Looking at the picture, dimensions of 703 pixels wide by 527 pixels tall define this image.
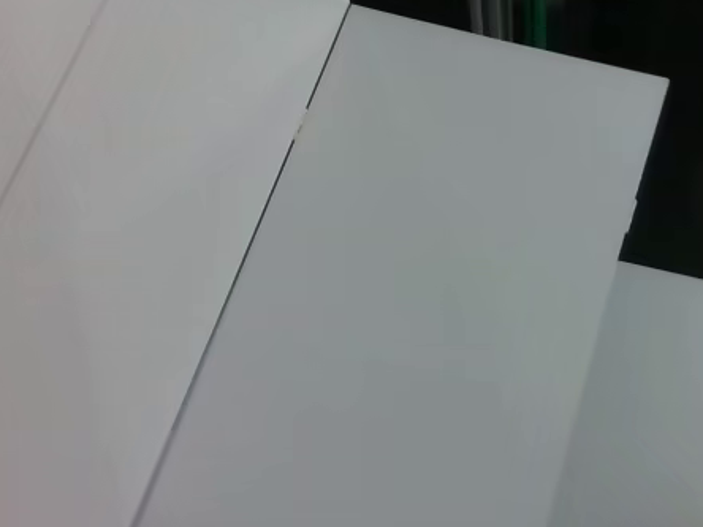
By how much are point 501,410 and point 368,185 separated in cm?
29.2

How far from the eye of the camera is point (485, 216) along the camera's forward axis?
1.03m

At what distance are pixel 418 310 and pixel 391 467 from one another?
165mm

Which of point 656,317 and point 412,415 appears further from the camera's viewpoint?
point 656,317

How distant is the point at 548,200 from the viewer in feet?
3.37

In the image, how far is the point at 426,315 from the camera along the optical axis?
38.41 inches

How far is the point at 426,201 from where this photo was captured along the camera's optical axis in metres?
1.04

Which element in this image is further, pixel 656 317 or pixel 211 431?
pixel 656 317

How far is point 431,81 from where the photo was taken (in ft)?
3.66

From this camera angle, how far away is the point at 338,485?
906mm

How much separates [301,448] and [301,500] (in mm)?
50

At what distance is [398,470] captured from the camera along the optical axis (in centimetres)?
90.7

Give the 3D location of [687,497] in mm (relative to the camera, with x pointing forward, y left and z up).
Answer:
(1243, -440, -307)

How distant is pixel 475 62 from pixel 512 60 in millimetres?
42

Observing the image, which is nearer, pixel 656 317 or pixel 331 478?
pixel 331 478

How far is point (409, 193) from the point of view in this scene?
3.437ft

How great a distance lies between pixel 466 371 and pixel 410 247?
0.15m

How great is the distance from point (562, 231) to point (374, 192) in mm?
206

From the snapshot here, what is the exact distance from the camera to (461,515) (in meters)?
0.88

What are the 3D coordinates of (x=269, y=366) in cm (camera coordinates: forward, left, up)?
(96.4, 8.2, -10.3)

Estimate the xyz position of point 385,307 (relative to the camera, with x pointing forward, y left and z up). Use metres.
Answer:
(0.984, -0.035, -0.045)
